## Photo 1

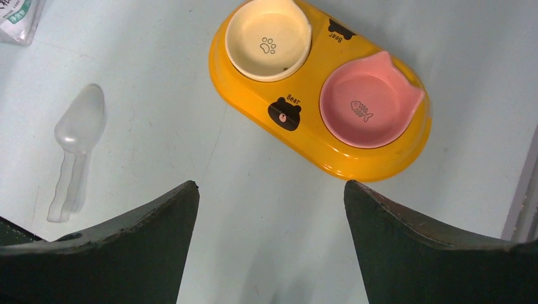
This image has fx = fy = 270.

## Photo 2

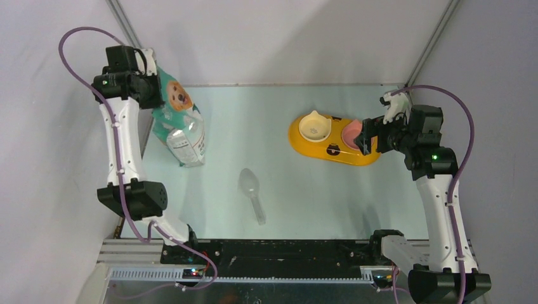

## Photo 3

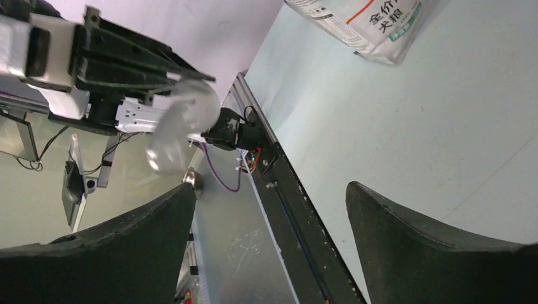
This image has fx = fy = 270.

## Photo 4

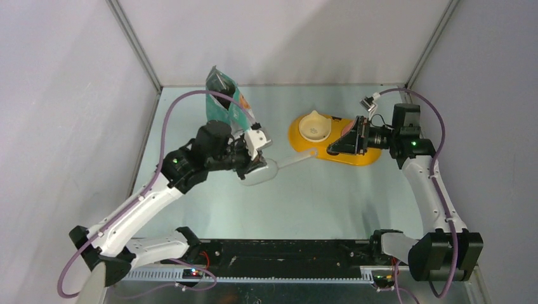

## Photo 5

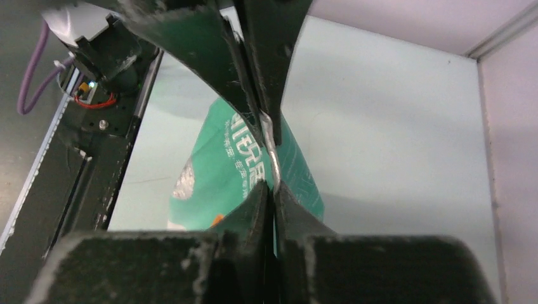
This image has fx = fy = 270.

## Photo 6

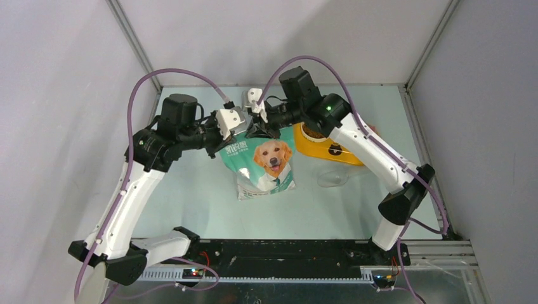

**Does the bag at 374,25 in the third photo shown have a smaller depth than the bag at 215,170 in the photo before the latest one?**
no

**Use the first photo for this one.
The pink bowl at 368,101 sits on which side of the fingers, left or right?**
right

